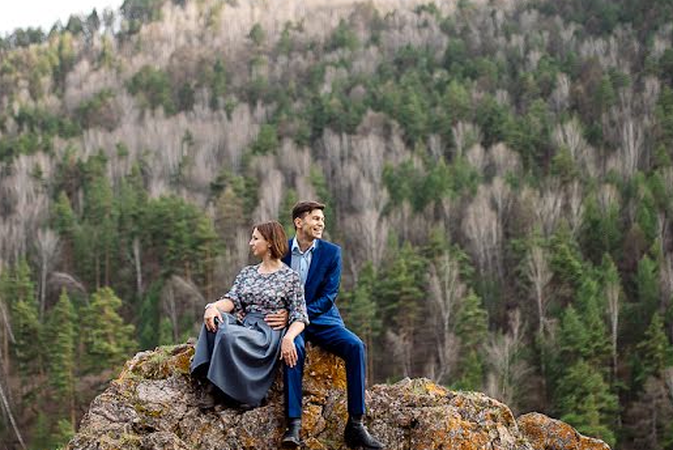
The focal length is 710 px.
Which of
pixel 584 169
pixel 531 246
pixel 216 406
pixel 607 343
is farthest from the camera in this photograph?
pixel 584 169

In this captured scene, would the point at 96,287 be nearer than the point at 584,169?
Yes

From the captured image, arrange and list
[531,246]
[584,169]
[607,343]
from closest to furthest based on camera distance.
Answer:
[607,343]
[531,246]
[584,169]

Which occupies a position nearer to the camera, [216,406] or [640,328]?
[216,406]

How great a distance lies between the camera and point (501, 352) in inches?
1700

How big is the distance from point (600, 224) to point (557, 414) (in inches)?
955

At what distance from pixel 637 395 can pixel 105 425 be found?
44.5 meters

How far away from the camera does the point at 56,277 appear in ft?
196

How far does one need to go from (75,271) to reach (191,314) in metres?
18.3

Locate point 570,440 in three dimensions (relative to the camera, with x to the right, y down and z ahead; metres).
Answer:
(2.43, 2.27, 7.77)

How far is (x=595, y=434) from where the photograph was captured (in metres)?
34.4

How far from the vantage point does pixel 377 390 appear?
737 centimetres

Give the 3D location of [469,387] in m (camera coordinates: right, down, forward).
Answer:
(6.52, 8.11, 36.14)

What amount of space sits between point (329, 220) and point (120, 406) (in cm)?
6134

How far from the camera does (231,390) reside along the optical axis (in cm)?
666

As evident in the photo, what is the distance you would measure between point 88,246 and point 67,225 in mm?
4546

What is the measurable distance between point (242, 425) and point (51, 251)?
60199 mm

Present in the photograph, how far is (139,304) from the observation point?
185ft

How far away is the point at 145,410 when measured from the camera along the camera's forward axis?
22.0ft

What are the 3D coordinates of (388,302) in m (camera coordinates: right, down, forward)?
(3.39, 5.22, 48.01)

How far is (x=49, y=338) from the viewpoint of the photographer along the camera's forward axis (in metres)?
45.7

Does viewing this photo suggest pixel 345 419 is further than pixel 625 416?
No

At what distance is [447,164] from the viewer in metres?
81.1
